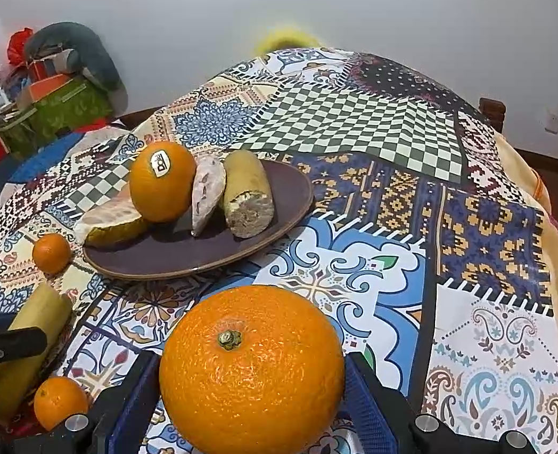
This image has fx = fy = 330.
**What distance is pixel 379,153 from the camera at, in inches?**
I'd estimate 12.6 in.

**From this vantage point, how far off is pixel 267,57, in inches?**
I'd estimate 21.3 in.

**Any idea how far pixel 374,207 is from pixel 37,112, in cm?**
About 158.9 cm.

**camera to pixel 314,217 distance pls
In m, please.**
I'd estimate 0.240 m.

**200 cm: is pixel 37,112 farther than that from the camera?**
nope

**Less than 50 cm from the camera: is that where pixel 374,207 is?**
yep

